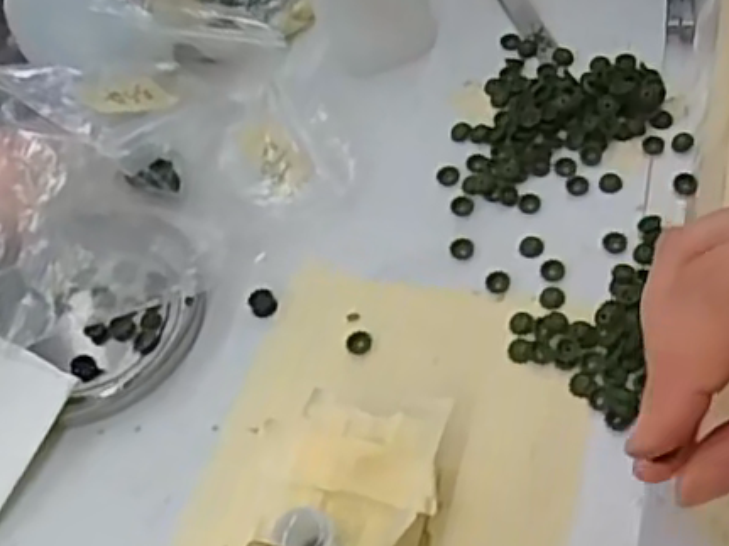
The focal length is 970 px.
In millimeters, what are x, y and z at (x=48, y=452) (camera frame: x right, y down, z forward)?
(-96, 55, 325)

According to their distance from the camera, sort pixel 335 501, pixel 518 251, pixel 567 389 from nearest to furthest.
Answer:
1. pixel 335 501
2. pixel 567 389
3. pixel 518 251

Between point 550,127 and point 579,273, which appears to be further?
point 550,127

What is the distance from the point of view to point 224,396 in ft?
1.059

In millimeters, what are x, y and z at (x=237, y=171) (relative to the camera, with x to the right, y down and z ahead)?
(-46, -38, 375)

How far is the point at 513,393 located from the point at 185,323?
114 mm

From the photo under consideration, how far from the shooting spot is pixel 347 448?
26.4cm

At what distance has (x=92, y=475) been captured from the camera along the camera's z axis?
318 mm

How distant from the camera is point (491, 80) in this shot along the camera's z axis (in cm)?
37.4

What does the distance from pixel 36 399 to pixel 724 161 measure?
239 mm

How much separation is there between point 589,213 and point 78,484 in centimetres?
18.3

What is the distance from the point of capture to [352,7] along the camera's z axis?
1.212 feet

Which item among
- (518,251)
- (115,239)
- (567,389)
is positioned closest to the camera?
(567,389)

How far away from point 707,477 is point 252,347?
162mm

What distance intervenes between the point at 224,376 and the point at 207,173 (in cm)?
8.7

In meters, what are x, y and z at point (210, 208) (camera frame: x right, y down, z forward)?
(-0.054, -0.024, 0.365)

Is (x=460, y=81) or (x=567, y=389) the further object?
(x=460, y=81)

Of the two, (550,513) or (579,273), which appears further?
(579,273)

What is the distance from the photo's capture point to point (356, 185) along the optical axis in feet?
1.151

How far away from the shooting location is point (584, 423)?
28.6 cm

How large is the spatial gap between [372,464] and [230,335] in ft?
0.302

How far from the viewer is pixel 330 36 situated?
380 mm

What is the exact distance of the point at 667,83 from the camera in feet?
1.157
